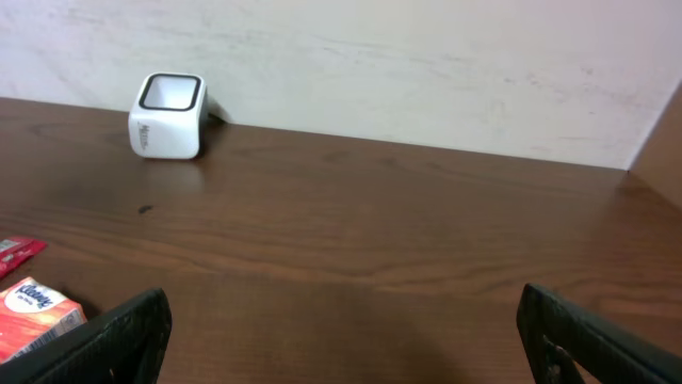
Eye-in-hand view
- Someone ordered these by distance from the lens, farthest first: the small orange packet located at (41, 315), then the white barcode scanner. Is that wrong or correct?
- wrong
- Which way should the gripper move sideways to back away from the white barcode scanner, right or left, from the camera's view?
- right
- Is the small orange packet located at (41, 315) in the direction the gripper goes when it moves right in the camera image?
- no
- Of the two upright gridlines in a rule-of-thirds overlay, which one, left or right, is more distant from the white barcode scanner?
- right
- First claim: the white barcode scanner is nearer the camera than the small orange packet located at (41, 315). Second claim: the small orange packet located at (41, 315) is nearer the camera than the white barcode scanner. Which is true, the first claim or the second claim?
- the second claim
